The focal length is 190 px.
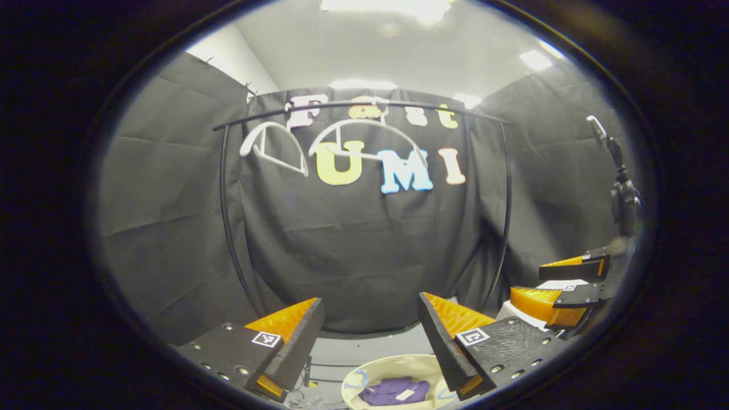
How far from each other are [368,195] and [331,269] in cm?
52.0

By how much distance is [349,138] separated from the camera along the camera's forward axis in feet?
3.564

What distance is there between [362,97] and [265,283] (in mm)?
1490

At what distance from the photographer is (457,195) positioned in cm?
107.2

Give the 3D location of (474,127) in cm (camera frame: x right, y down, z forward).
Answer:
(83.5, -68.8, 107.3)

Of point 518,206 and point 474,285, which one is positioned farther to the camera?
point 474,285

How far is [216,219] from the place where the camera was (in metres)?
0.759

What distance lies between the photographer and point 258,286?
89.7cm

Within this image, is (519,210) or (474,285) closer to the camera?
(519,210)

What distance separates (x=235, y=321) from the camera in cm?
64.8

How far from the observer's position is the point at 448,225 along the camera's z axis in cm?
107.2

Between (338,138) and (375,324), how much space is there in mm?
1426

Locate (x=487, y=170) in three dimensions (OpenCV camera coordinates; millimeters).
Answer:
(873, -297, 1047)

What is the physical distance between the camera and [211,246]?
68.4 cm

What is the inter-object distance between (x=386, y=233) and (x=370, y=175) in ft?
1.240

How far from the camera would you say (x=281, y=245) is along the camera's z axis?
0.948 meters

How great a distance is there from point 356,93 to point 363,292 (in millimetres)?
1453

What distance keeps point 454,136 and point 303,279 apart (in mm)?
1434

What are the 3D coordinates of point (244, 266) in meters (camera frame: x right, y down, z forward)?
(-0.705, 0.395, 0.849)

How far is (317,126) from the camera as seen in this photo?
1063mm
